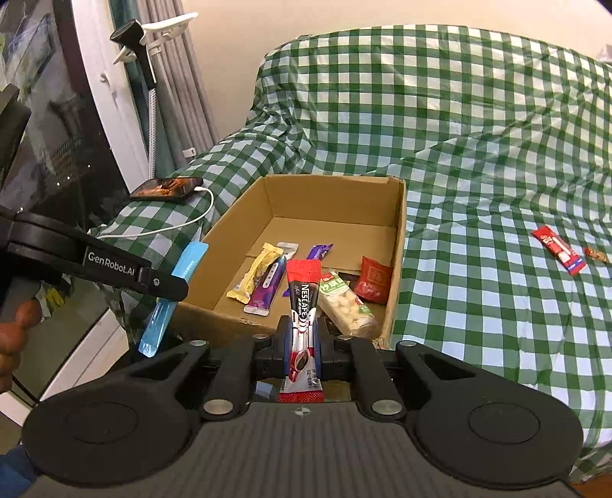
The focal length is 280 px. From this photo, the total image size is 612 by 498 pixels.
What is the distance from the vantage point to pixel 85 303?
1004 millimetres

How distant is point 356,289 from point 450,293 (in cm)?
16.1

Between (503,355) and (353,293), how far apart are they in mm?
230

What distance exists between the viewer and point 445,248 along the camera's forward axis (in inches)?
19.18

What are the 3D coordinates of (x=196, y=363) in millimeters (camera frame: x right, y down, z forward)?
(-32, 31, 76)

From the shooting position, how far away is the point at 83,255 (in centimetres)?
12.5

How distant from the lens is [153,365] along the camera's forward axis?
0.07m

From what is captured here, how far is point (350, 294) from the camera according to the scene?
35.4 cm

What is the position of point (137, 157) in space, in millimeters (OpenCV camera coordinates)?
(-707, -417, 1017)

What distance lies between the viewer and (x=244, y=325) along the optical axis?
10.94 inches

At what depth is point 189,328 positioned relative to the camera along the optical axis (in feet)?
1.09

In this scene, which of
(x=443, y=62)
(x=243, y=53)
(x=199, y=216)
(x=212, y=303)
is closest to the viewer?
(x=212, y=303)

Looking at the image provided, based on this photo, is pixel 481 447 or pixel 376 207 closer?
pixel 481 447

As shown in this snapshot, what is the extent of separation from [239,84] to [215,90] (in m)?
0.13

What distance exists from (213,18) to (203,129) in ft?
1.56

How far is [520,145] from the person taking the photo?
501 millimetres

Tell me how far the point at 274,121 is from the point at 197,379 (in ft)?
2.58

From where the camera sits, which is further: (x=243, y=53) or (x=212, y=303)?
(x=243, y=53)

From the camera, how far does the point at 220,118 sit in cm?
107.0

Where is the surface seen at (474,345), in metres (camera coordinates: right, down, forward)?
(0.232, 0.121, 0.325)

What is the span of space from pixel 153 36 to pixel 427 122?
2.713ft

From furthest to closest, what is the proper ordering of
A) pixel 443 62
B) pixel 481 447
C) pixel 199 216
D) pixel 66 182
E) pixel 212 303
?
pixel 66 182 → pixel 443 62 → pixel 199 216 → pixel 212 303 → pixel 481 447
